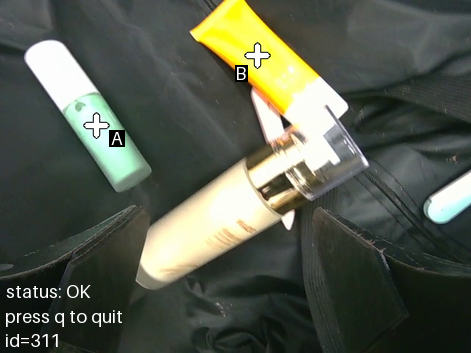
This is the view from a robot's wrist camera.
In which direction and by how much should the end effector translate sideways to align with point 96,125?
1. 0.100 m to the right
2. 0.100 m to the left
2
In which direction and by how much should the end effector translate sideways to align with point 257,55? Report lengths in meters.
0.020 m to the right
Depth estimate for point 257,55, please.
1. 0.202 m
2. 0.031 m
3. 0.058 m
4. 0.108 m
1
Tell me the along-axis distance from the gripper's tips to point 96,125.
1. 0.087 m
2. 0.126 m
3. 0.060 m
1
